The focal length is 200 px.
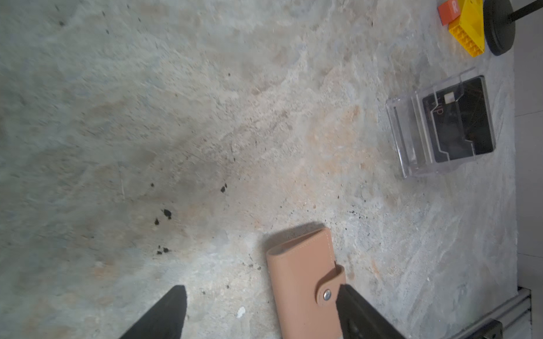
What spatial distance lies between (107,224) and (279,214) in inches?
5.18

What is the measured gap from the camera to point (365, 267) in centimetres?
23.6

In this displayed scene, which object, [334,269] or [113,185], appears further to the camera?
[334,269]

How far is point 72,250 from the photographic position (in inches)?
4.50

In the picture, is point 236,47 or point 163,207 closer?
point 163,207

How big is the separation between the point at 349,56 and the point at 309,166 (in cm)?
13.8

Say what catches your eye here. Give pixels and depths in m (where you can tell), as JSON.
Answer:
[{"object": "credit cards", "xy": [457, 120], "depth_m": 0.260}, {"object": "clear plastic box", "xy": [409, 138]}]

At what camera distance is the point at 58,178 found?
114 millimetres

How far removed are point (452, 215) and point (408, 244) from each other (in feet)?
0.435

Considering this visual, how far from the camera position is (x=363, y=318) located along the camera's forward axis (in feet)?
0.226

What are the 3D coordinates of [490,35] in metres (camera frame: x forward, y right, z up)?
(0.424, 0.435, 0.249)

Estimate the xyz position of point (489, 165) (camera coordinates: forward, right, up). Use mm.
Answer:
(421, 446, 7)

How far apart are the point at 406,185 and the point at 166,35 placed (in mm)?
322

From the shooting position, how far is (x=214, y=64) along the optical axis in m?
0.165

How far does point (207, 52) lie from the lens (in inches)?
6.42

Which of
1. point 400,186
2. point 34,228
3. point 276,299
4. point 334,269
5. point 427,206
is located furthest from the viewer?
point 427,206

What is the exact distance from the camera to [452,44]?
365mm

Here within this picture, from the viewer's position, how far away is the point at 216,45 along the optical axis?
0.167 meters
